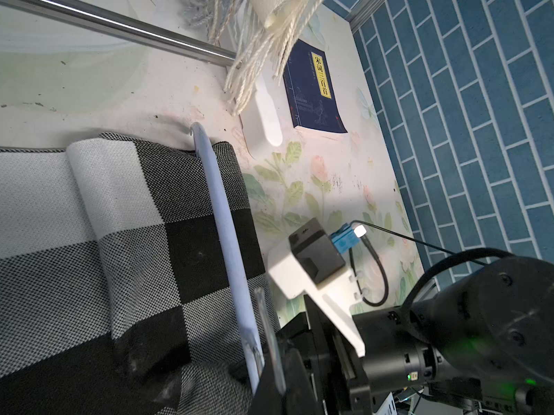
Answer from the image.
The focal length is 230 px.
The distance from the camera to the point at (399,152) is 671 millimeters.
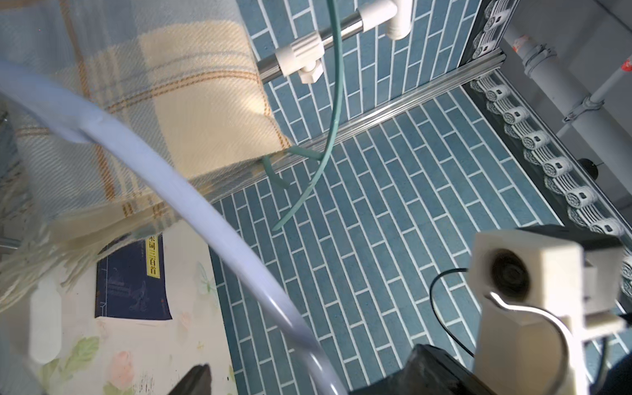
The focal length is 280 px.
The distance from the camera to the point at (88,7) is 218 millimeters.
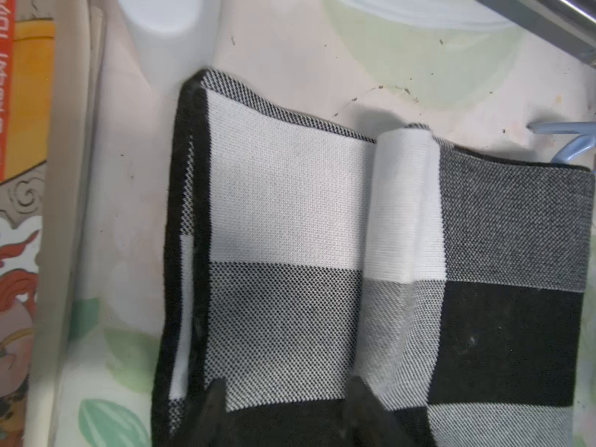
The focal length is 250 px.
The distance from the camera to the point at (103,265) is 116 millimeters.
